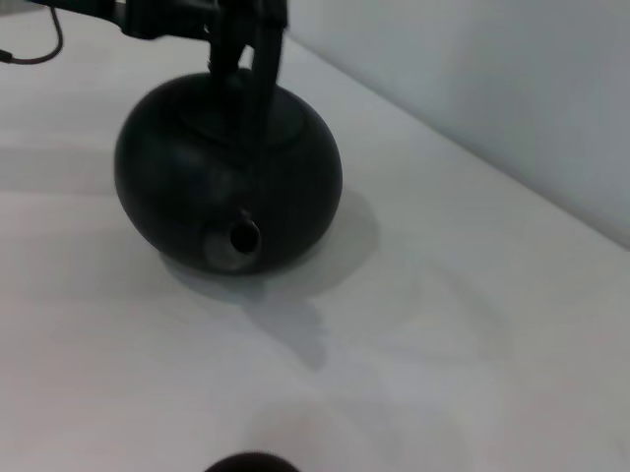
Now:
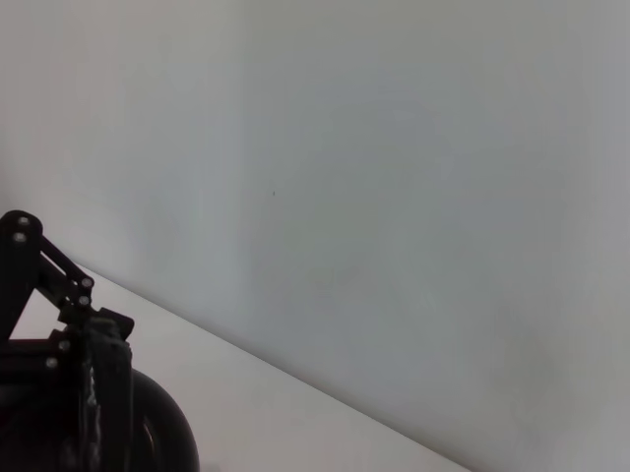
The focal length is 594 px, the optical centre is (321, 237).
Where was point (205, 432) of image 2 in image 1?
[409, 207]
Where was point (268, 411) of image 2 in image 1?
[474, 199]
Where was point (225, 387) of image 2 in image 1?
[428, 169]
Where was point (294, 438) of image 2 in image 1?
[504, 230]
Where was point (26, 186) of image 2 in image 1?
out of view
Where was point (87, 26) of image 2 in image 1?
out of view
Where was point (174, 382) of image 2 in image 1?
[374, 155]
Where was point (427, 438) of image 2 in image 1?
out of view
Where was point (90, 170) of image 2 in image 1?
out of view
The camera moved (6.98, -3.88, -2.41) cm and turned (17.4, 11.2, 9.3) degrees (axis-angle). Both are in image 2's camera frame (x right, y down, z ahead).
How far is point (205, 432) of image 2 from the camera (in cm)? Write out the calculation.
Same point in image 1: (409, 207)
Lens distortion: small
With the camera's turn undone = (409, 207) rotated by (-17.4, -11.2, -9.3) degrees = (302, 385)
Shift in x = 302 - 205 = 97 px
Pixels from centre = 302 - 321 = -19 px
Depth = (focal length * move right - pixels from centre * move ahead) / shift = (594 * 6.98 - (-19) * (-2.41)) / 97 = (4146.12 - 45.79) / 97 = 4100.33 / 97 = 42.3 cm
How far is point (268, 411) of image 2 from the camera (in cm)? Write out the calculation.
Same point in image 1: (474, 199)
Lens distortion: small
With the camera's turn undone = (474, 199) rotated by (-17.4, -11.2, -9.3) degrees = (363, 365)
Shift in x = 363 - 268 = 95 px
Pixels from centre = 363 - 321 = 42 px
Depth = (focal length * move right - pixels from centre * move ahead) / shift = (594 * 6.98 - 42 * (-2.41)) / 95 = (4146.12 - (-101.22)) / 95 = 4247.34 / 95 = 44.7 cm
